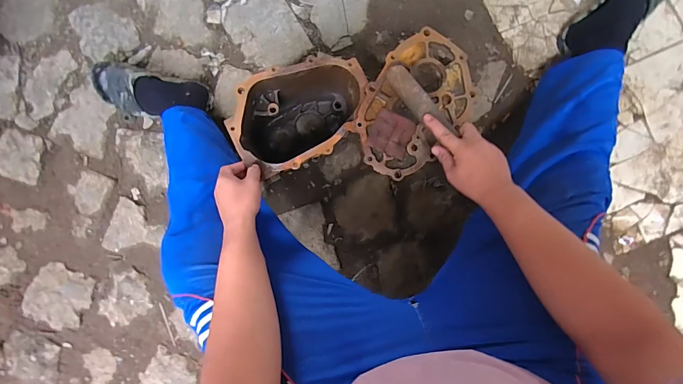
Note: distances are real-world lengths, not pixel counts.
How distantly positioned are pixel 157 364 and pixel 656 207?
4.203 feet

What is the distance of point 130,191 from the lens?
942 millimetres

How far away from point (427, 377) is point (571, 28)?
34.50 inches

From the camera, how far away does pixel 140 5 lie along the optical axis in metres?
0.99

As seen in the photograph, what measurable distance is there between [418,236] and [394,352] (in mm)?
412

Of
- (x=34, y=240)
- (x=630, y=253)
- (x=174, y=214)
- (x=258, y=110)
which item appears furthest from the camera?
(x=34, y=240)

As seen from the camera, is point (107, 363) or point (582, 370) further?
point (107, 363)

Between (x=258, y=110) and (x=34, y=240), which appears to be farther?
(x=34, y=240)

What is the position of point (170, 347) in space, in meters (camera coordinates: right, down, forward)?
(-0.436, 0.396, 0.897)

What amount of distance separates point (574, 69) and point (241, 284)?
2.639 feet

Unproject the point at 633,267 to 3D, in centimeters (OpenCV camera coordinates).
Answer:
(69.3, 17.9, 83.3)

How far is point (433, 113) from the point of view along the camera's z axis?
1.983 feet

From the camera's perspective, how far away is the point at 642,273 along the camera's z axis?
2.718 ft

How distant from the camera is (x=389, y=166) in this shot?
684mm

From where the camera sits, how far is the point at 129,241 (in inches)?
36.59

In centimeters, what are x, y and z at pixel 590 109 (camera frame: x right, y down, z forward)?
(48.6, -16.2, 68.5)

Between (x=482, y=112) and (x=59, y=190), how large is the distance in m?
1.15

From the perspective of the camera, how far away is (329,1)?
0.93 meters

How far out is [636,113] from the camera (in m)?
0.86

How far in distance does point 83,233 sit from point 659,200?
57.50 inches

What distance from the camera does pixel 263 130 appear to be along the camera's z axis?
86.1cm

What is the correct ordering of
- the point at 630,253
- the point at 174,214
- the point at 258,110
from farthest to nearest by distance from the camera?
the point at 630,253 > the point at 258,110 > the point at 174,214
